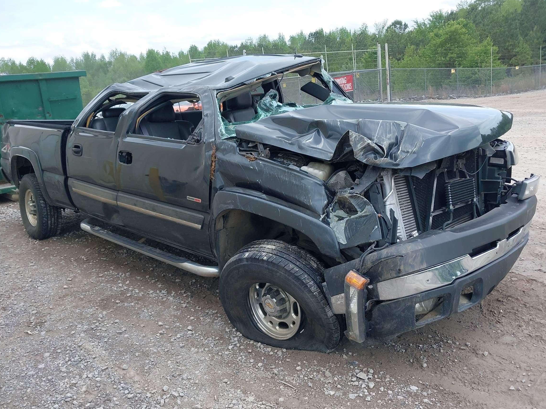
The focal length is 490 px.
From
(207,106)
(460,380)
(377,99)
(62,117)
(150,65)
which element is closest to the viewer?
(460,380)

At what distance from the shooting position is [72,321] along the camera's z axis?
3982mm

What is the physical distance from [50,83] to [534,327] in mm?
8092

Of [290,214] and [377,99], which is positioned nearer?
[290,214]

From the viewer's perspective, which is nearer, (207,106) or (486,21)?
(207,106)

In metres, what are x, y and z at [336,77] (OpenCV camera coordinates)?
(2.18, -4.39, 16.92)

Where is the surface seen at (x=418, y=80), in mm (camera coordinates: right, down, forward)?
(7660, -6535, 26035)

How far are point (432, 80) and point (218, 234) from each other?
25293 mm

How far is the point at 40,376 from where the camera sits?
3.25 meters

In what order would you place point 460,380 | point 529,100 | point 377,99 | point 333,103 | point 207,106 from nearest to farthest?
point 460,380 → point 207,106 → point 333,103 → point 377,99 → point 529,100

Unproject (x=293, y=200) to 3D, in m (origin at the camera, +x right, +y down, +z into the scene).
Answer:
(0.13, -0.03, 3.06)

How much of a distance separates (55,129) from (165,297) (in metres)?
2.30

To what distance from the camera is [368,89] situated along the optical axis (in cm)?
2043

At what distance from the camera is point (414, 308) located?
2.81 meters

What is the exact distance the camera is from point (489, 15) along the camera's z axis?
5260 centimetres

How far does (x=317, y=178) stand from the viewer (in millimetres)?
3040

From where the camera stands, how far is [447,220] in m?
3.40

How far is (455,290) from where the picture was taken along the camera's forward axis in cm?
283

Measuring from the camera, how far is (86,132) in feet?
15.6

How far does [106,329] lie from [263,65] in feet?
8.33

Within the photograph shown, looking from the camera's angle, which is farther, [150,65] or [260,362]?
[150,65]

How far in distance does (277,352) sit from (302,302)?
0.56 metres

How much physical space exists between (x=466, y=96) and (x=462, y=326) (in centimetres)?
2625
